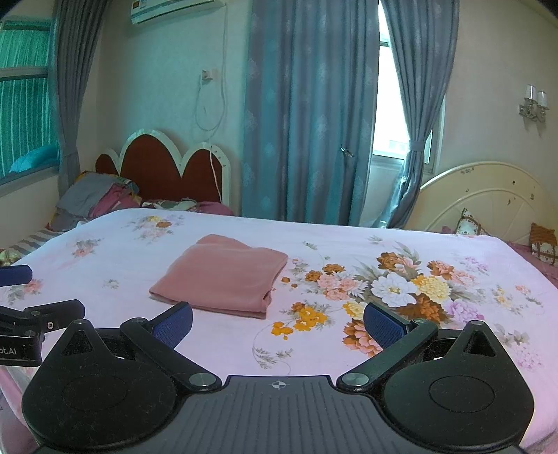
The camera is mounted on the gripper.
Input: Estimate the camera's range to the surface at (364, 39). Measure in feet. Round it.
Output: 4 ft
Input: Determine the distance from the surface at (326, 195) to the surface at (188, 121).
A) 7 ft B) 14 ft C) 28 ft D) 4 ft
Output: D) 4 ft
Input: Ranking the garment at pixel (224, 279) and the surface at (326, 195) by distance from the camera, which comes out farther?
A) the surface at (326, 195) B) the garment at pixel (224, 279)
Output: A) the surface at (326, 195)
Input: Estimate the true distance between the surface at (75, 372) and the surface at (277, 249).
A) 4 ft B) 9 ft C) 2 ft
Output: C) 2 ft
